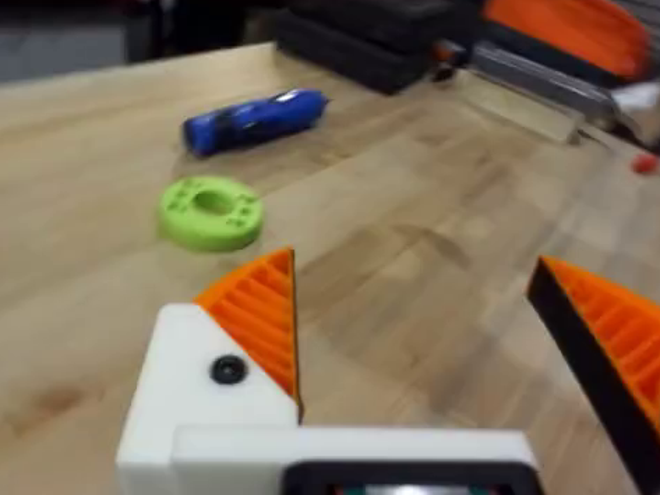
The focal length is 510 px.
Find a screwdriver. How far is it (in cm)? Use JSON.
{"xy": [254, 120], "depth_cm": 56.0}
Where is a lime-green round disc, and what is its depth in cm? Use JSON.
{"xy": [211, 214], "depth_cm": 46.5}
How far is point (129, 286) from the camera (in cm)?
37.6
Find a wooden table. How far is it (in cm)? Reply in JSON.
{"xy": [6, 272], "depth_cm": 36.3}
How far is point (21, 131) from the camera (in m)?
0.510
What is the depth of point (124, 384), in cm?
31.3
